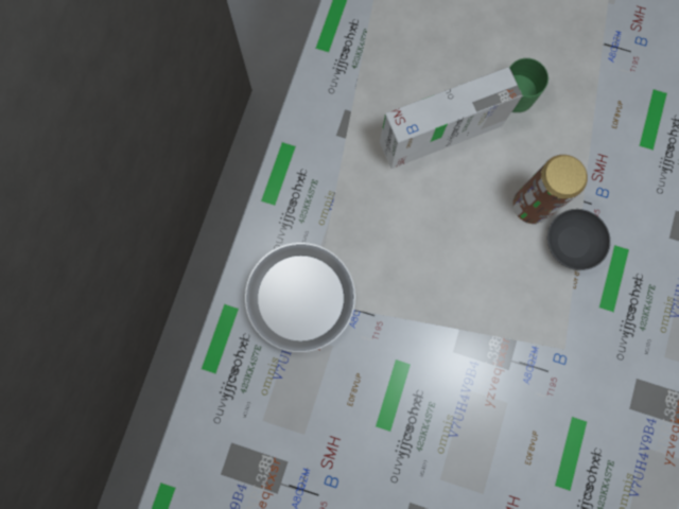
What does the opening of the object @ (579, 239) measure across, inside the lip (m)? 0.08
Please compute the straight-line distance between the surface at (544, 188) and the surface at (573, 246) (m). 0.15
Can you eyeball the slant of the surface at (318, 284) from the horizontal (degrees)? 0
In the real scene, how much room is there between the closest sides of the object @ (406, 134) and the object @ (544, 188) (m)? 0.09
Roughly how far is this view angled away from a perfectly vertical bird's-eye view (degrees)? 11
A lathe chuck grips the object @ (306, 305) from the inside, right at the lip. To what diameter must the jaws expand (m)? 0.14
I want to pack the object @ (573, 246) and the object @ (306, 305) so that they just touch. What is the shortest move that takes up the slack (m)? 0.26
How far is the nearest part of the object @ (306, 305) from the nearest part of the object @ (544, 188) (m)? 0.24
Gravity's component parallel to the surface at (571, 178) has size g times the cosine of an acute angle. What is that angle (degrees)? 90
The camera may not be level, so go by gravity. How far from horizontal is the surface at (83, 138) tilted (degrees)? 90
